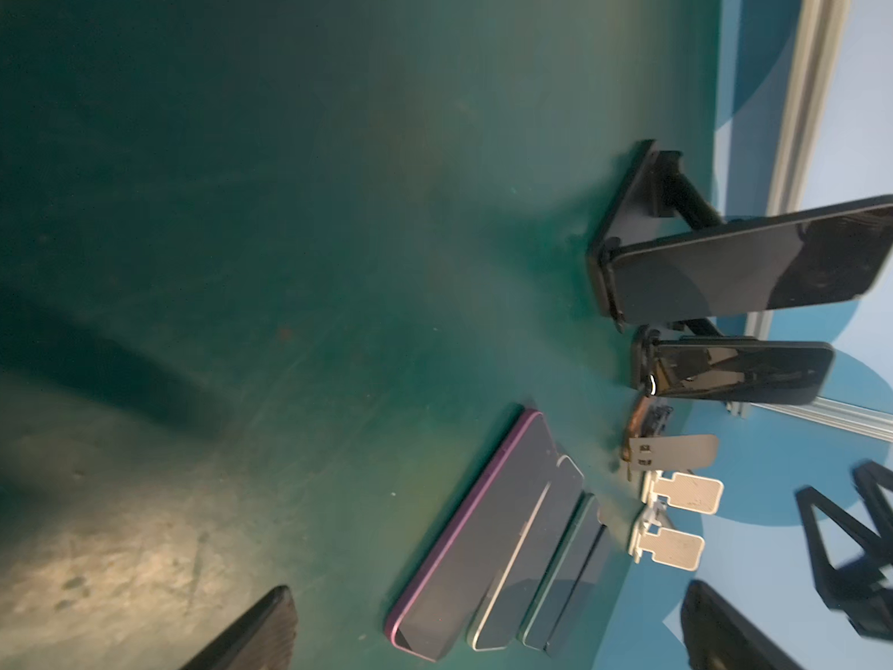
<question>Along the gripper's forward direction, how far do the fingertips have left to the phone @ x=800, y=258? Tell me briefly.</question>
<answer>Around 14.9 cm forward.</answer>
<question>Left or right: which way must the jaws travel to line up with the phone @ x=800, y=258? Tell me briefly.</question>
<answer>Right, judging by the image.</answer>
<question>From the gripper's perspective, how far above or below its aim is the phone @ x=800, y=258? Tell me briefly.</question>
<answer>Just 4.2 cm up.</answer>
